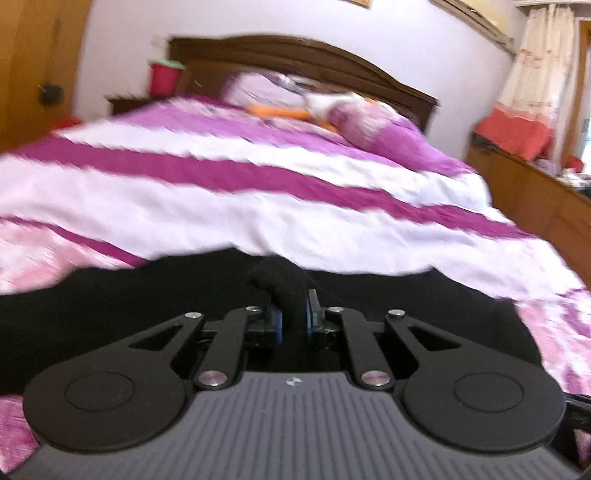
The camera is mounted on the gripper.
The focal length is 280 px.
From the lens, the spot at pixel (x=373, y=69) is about 177 cm away.
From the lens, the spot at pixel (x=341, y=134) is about 116 cm away.
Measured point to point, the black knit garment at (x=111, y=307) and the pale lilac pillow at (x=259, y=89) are 178 cm apart.
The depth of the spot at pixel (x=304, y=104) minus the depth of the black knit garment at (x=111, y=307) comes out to 137 cm.
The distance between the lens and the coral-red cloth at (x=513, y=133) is 160 cm.
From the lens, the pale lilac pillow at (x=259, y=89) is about 164 cm away.
